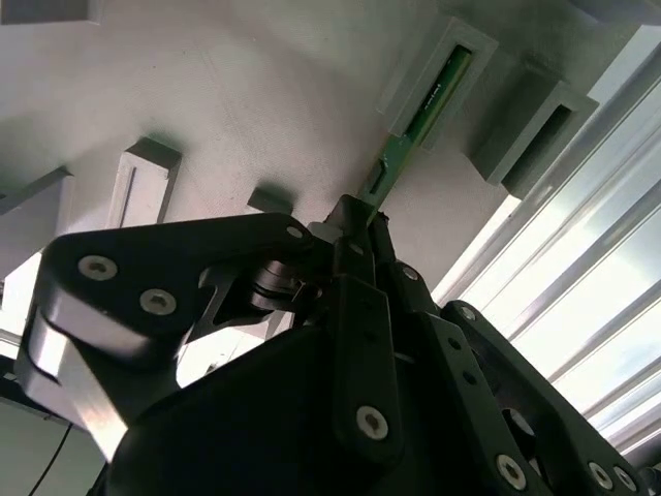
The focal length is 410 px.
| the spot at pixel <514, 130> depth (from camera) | 13.0 cm |
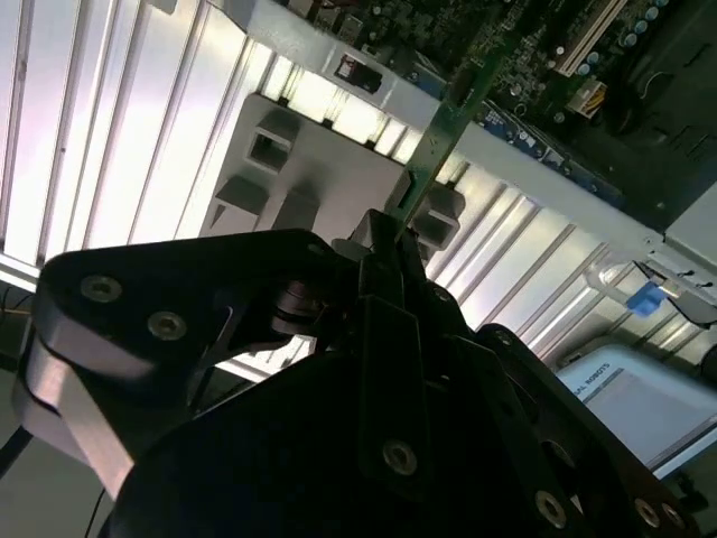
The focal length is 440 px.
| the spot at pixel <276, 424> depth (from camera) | 6.7 cm |
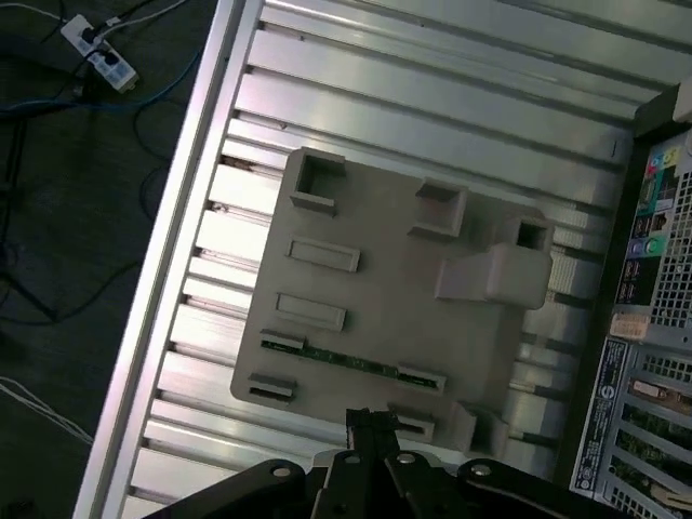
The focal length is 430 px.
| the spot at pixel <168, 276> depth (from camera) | 34.8 cm |
